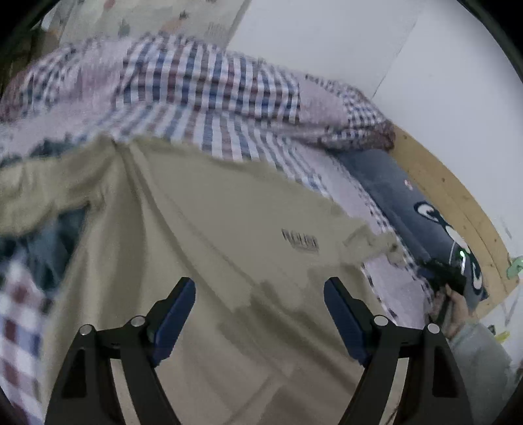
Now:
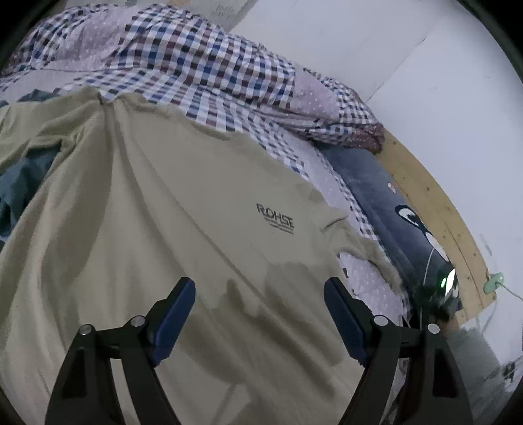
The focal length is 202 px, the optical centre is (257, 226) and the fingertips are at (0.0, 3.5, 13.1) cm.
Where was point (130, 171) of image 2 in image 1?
[162, 219]
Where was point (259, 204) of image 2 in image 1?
[284, 231]
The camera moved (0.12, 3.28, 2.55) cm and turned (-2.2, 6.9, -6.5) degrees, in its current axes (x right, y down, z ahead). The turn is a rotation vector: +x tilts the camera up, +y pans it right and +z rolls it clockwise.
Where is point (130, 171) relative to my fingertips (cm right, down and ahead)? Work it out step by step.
Match in image 1: (162, 219)
Lens distortion: too large to triangulate
Estimated depth ≈ 20.9 cm
Right of the camera ≈ -15.8 cm
Down from the camera ≈ -6.9 cm
From the fingertips = (right, down, depth) − fingertips = (-15.8, -6.9, 20.9) − (0.0, 3.5, 13.1) = (-15.8, -10.4, 7.8) cm
Between the fingers? no
